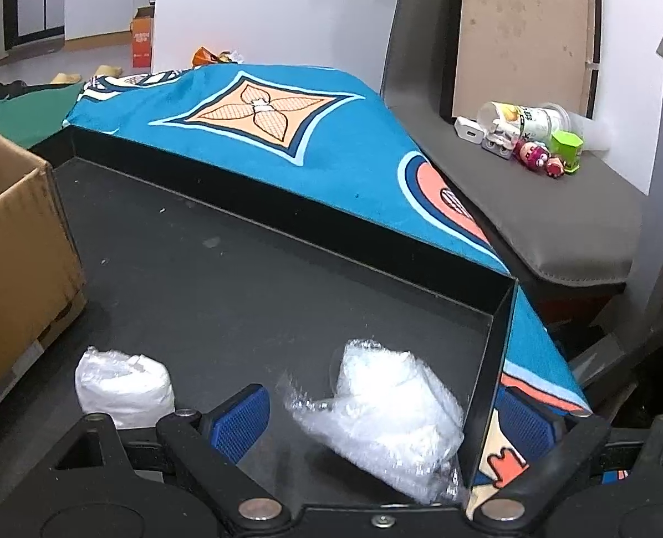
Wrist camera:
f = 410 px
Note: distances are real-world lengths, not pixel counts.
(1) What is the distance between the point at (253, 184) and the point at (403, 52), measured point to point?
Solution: Somewhere around 18.1 inches.
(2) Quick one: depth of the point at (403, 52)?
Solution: 23.2 inches.
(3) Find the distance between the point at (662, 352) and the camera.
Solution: Approximately 19.4 inches.
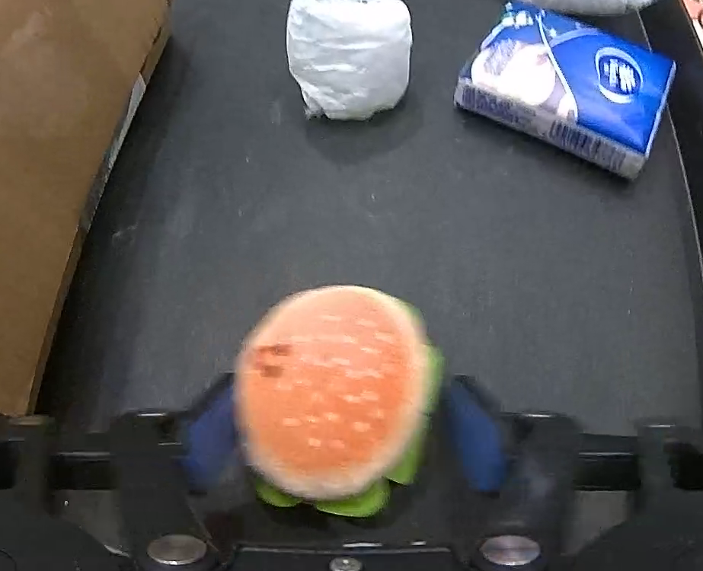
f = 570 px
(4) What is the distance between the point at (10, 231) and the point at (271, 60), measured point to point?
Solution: Somewhere around 5.2 inches.
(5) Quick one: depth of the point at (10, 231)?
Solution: 5.5 inches.
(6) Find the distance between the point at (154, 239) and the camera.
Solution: Approximately 7.7 inches.
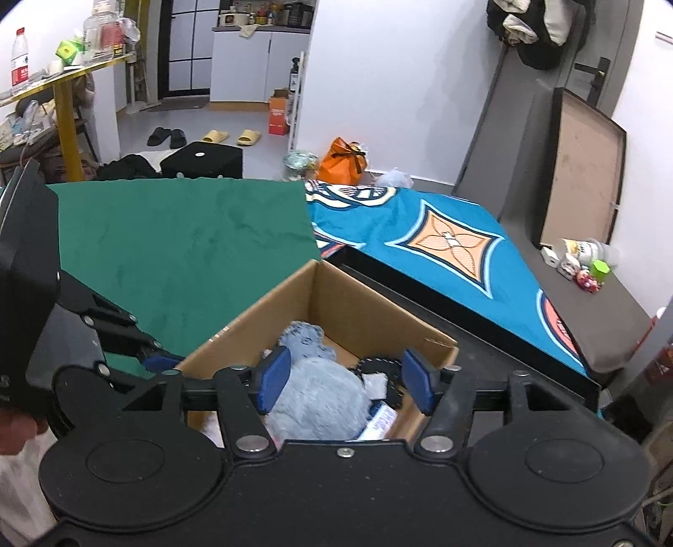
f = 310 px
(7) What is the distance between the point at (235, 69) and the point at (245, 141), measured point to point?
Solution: Somewhere around 37.3 inches.
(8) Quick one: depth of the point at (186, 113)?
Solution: 83.7 inches.
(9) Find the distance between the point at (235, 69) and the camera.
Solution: Approximately 80.0 inches.
